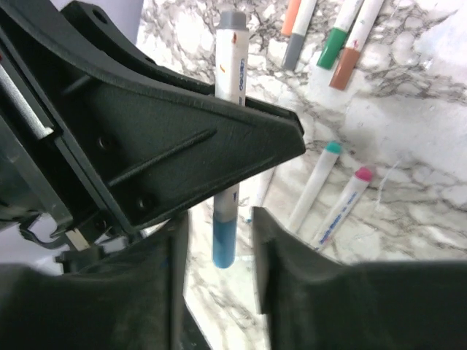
L/R of the green cap at (336, 39) w.r.t. gripper:
Right
the white pen at (232, 36) distance from fingertips:
8 cm
